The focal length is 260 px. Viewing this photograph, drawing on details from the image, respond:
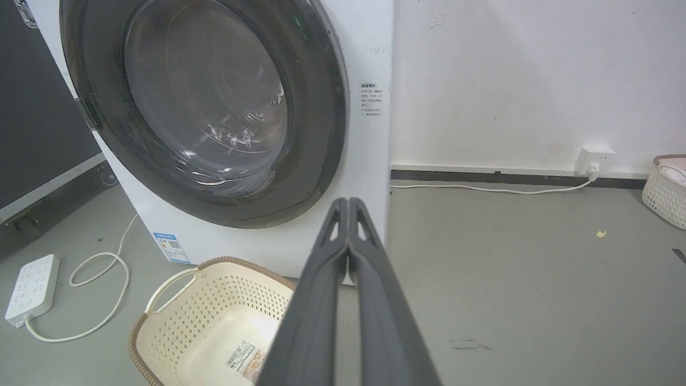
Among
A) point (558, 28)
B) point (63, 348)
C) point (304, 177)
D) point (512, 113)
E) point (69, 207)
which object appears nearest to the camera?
point (304, 177)

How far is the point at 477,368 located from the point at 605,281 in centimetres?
42.7

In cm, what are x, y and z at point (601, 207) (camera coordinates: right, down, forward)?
(86.8, 5.3, 83.9)

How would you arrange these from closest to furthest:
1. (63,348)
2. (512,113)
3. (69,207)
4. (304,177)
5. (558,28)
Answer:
(304,177), (63,348), (558,28), (512,113), (69,207)

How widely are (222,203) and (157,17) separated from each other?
1.053 ft

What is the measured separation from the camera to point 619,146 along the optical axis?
83.5 centimetres

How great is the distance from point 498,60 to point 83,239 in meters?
1.514

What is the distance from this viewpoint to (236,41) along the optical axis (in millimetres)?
396

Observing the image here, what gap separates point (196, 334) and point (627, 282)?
103.8 cm

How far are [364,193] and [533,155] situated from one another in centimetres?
77.7

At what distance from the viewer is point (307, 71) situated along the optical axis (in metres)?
0.334

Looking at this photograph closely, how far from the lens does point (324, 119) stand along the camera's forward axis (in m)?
0.359

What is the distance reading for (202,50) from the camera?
42.2 centimetres

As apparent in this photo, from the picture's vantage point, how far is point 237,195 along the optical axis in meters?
0.485

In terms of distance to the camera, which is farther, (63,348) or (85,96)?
(63,348)

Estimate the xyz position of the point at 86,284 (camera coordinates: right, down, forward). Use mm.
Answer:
(-746, 273, 730)

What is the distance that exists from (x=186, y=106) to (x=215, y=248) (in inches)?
13.83

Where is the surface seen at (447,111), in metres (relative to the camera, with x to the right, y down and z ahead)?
(0.355, -0.271, 0.878)

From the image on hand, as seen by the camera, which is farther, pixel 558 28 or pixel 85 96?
pixel 558 28

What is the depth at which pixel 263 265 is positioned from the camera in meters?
0.662

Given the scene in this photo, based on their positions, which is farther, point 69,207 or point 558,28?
point 69,207

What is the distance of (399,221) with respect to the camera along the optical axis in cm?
86.6

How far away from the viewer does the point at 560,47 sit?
72.0 cm
